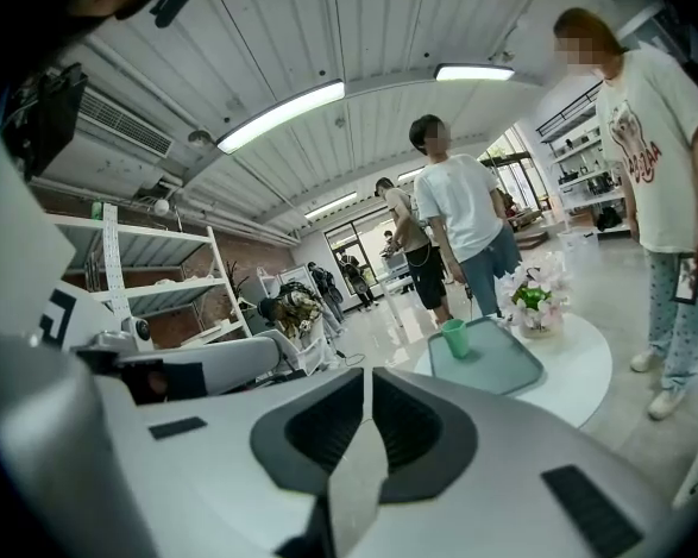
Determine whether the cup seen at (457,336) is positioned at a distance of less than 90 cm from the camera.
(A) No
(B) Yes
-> B
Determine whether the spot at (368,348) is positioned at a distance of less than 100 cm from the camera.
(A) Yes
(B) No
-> B
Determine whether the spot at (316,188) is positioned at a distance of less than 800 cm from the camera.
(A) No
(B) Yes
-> B
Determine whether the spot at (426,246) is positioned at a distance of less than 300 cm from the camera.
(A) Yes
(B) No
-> A
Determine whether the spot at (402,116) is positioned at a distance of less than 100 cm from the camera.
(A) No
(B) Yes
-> A
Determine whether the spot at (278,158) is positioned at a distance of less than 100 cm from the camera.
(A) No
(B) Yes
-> A
